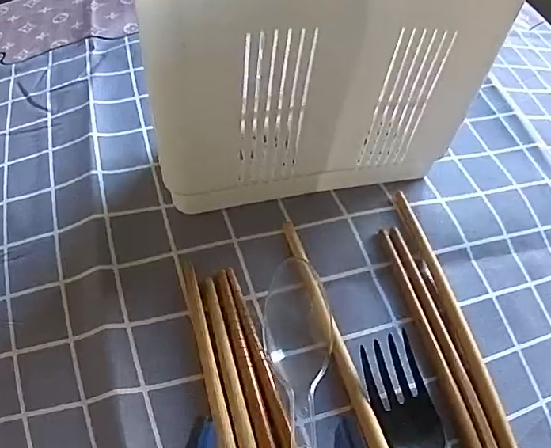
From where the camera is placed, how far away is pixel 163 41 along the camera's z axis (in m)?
0.138

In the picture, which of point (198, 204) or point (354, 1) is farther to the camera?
point (198, 204)

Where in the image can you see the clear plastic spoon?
(298, 398)

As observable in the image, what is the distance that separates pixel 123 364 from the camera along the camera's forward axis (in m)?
0.176

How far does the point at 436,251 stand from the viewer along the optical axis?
8.59 inches

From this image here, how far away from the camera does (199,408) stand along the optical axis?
0.554 feet

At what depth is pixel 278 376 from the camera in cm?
17.9

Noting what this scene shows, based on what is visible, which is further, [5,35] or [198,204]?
[5,35]

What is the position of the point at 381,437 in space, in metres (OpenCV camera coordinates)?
(0.040, 0.078, 0.166)

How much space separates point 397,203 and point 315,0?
120 millimetres

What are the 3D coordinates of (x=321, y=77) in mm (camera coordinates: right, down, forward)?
(16, -52, 165)

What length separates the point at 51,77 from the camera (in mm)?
273

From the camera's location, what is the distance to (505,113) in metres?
0.284

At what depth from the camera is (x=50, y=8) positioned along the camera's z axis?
1.066ft

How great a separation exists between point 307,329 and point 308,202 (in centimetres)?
6.4

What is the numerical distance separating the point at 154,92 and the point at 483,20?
0.388 ft

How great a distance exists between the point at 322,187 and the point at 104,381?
12.8cm

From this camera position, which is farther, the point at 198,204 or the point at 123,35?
the point at 123,35
